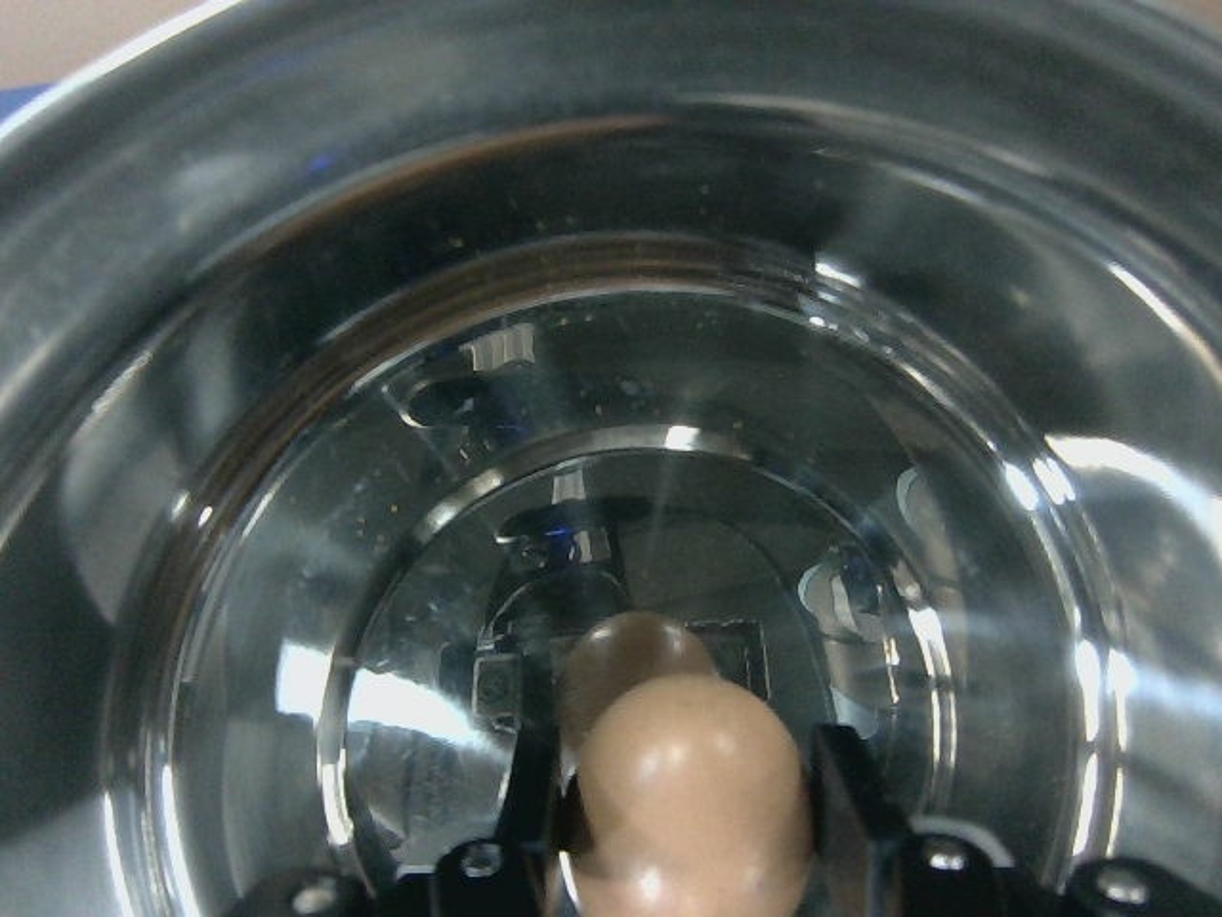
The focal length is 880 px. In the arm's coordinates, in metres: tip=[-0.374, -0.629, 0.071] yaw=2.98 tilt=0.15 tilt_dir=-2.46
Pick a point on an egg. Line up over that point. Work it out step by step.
Egg: pixel (694, 830)
Going straight down, the gripper lands at: (684, 778)
Offset right in the picture ≈ -0.003 m
Offset up in the picture ≈ 0.001 m
Picture right, in the arm's axes = (cos(yaw), sin(yaw)) = (cos(2.98), sin(2.98)) = (-0.987, 0.161)
Picture up, in the arm's axes = (-sin(yaw), cos(yaw)) = (-0.161, -0.987)
Move = offset right × picture right + offset up × picture up = -0.003 × (-0.987, 0.161) + 0.001 × (-0.161, -0.987) = (0.003, -0.001) m
New position = tip + move = (-0.374, -0.629) + (0.003, -0.001) = (-0.371, -0.630) m
Distance to move = √(0.003² + (-0.001)²) = 0.003 m
Lined up already (within 0.02 m)? 0.003 < 0.02, so yes
